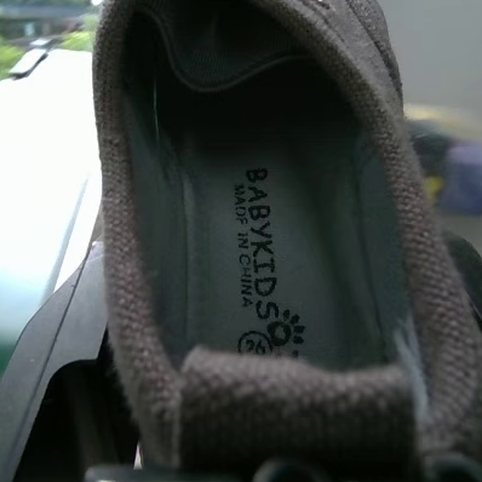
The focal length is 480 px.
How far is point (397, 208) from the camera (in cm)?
6.4
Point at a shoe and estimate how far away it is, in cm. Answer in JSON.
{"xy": [292, 320], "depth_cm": 9.9}
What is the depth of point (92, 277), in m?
0.077
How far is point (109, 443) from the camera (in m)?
0.063
